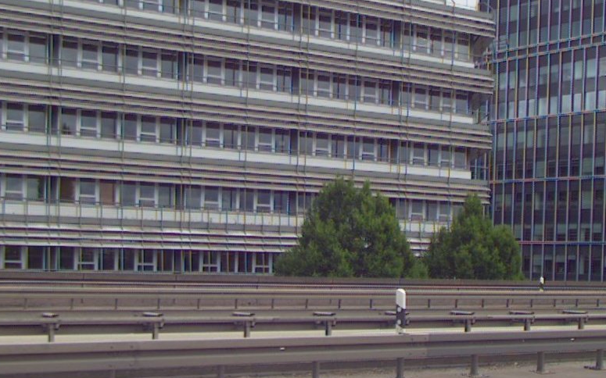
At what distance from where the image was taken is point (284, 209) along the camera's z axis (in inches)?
2204

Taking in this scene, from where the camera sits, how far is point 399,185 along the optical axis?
192 ft

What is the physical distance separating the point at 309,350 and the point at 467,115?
56422mm

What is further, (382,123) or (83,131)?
(382,123)

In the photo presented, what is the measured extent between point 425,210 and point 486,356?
5283 cm

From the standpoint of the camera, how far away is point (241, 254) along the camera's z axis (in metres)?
66.2

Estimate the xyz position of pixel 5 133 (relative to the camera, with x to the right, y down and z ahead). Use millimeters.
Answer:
(-18521, -3321, 48051)

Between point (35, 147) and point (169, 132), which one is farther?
point (169, 132)

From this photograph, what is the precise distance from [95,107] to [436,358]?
42.8 meters

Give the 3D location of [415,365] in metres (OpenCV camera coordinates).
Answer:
(1.65, 2.49, 11.14)

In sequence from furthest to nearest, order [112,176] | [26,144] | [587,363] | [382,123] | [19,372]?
1. [382,123]
2. [112,176]
3. [26,144]
4. [587,363]
5. [19,372]

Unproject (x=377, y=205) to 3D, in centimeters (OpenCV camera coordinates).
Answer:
(363, 79, 3818)

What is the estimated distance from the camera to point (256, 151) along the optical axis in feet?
181

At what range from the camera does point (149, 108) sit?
169ft

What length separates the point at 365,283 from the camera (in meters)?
27.2

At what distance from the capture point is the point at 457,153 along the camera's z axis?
63384 mm

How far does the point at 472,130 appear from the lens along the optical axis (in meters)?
62.3

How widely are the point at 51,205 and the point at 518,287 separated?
101ft

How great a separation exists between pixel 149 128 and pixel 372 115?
54.4 feet

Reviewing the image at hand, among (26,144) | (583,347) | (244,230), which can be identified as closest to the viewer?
(583,347)

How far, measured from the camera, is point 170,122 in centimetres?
5289

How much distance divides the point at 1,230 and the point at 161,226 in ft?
34.3

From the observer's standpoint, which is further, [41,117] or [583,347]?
[41,117]
